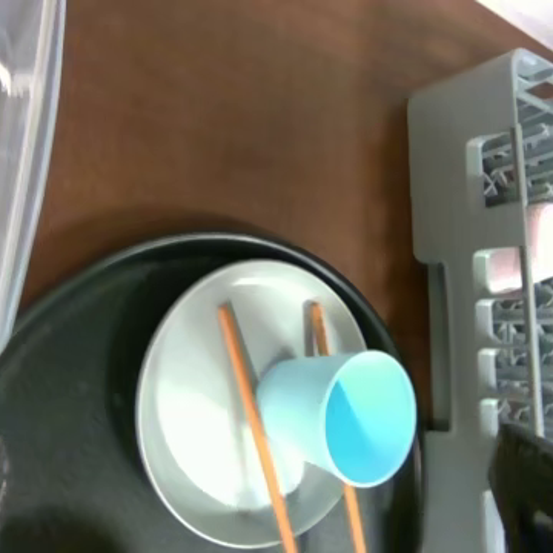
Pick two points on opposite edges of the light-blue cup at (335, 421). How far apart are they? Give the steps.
True size ≈ 9.7 cm
Endpoints: (266, 429), (416, 413)
Size in pixels = √((416 − 266)² + (429 − 413)²) = 151 px
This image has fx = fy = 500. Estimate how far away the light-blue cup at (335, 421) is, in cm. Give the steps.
Distance from the camera = focal length × true size ÷ size in pixels = 500 × 9.7 ÷ 151 = 32.1 cm
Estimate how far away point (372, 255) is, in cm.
43.8
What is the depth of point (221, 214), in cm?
36.0
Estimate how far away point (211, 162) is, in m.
0.360
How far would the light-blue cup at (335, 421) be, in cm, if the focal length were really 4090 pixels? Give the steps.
Distance from the camera = focal length × true size ÷ size in pixels = 4090 × 9.7 ÷ 151 = 262.7 cm
